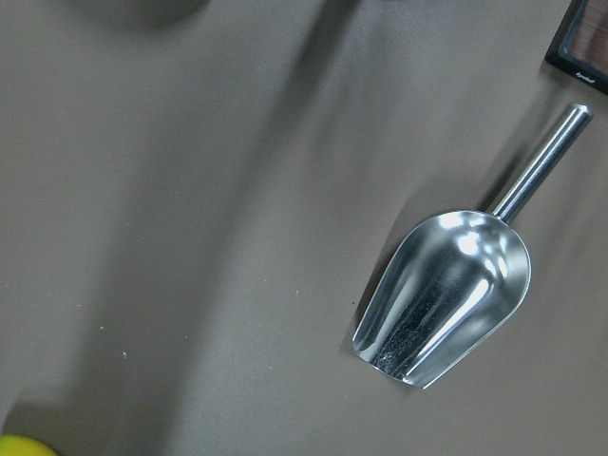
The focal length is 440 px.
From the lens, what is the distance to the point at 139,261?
13.31 inches

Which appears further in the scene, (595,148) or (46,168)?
(595,148)

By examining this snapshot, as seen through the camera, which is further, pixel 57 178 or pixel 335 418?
pixel 335 418

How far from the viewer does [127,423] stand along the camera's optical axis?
1.131 ft

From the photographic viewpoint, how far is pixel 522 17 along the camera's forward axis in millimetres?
345

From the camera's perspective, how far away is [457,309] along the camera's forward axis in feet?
1.080

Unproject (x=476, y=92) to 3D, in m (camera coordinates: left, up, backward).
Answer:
(-0.135, 0.106, -0.346)

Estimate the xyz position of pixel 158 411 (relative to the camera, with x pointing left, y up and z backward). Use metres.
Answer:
(0.116, -0.146, -0.346)

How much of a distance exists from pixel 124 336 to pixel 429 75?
313 mm

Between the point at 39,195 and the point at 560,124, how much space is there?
0.379 meters

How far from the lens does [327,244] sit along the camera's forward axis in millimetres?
346

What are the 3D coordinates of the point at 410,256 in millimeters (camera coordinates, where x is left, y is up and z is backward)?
(-77, -22, -322)

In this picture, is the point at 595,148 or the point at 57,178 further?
the point at 595,148

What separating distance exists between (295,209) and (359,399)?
162mm

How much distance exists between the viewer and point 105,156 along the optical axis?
33.2 cm

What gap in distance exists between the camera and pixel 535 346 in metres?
0.361

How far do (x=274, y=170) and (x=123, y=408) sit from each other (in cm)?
22.1

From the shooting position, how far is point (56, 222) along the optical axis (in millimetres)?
333

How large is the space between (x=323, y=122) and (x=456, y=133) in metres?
0.106

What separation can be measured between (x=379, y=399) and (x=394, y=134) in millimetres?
213

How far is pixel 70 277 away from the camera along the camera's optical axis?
0.336 meters
